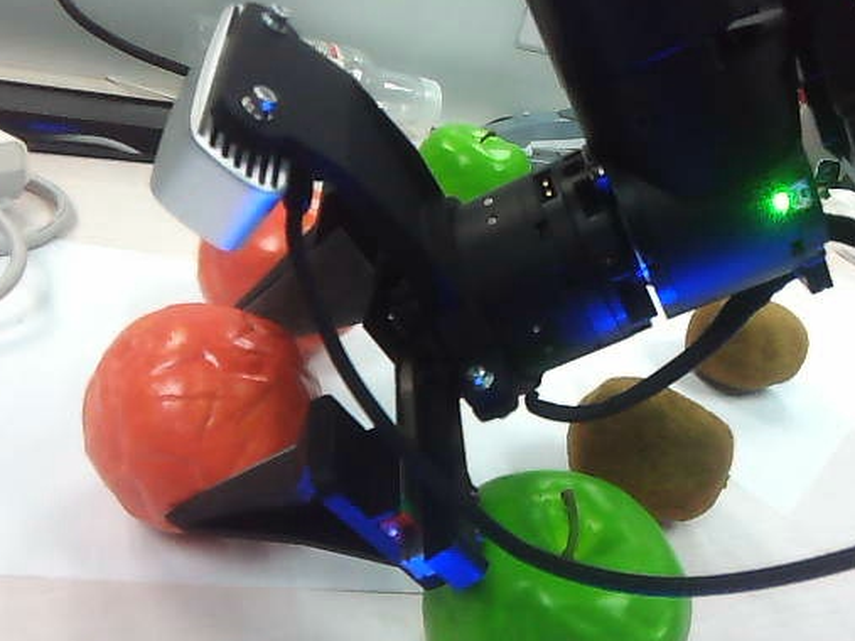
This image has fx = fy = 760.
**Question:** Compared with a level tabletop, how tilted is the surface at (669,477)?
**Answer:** 73 deg

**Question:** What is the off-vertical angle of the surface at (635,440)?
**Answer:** 30 deg

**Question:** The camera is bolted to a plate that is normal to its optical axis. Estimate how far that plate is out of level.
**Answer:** 59 deg

